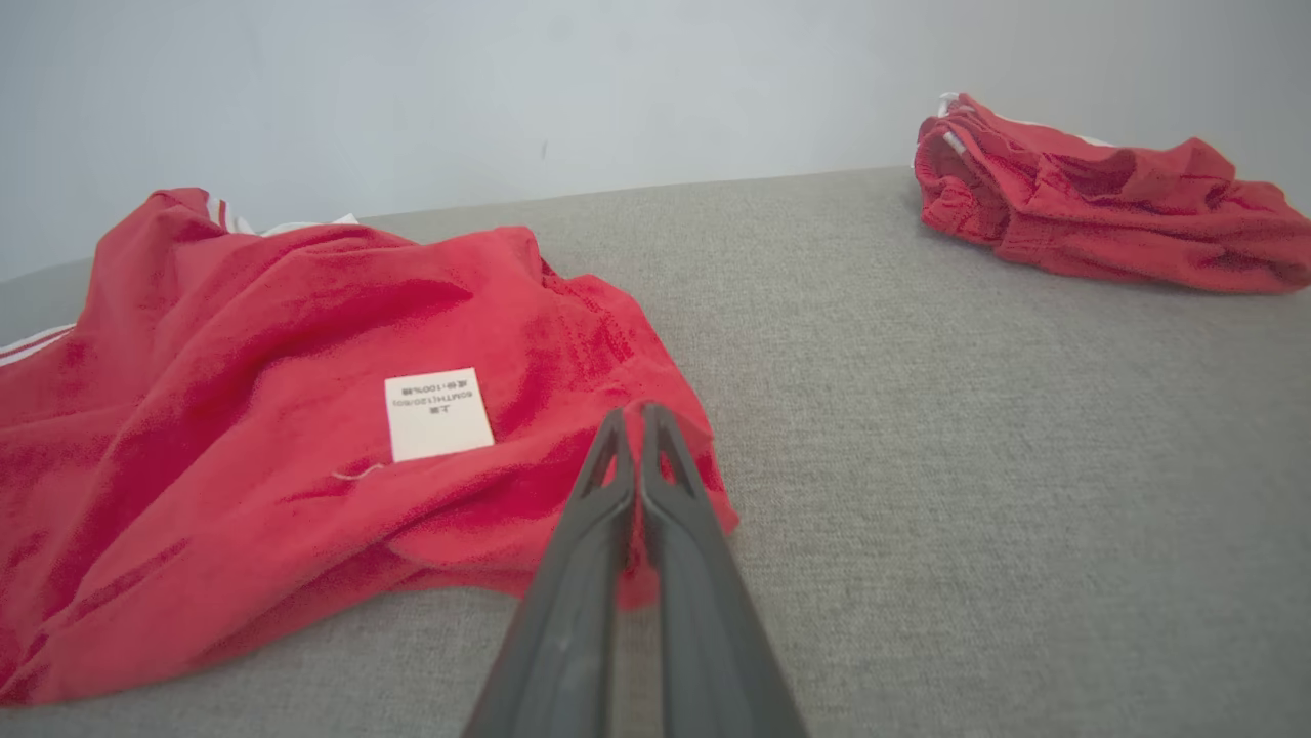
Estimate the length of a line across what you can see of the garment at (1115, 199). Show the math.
Real span ≈ 5.5 cm
Endpoints: (1101, 278), (1126, 147)
Span in pixels = √((1126 - 1101)² + (278 - 147)²) = 133 px
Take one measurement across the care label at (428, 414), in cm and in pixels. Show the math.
Real span ≈ 2.6 cm
Endpoints: (388, 420), (483, 407)
Span in pixels = √((483 - 388)² + (420 - 407)²) = 96 px
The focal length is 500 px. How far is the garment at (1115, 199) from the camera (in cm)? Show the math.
Depth = focal length · real span / span in pixels = 500 · 5.5 / 133 = 20.7 cm
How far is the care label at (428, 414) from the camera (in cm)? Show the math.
Depth = focal length · real span / span in pixels = 500 · 2.6 / 96 = 13.5 cm
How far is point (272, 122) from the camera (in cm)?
52.2
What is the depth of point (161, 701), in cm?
12.5
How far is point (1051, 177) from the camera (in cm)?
21.6
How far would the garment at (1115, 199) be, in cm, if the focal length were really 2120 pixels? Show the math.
Depth = focal length · real span / span in pixels = 2120 · 5.5 / 133 = 87.7 cm
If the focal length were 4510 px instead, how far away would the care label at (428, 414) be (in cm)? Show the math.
Depth = focal length · real span / span in pixels = 4510 · 2.6 / 96 = 122.1 cm
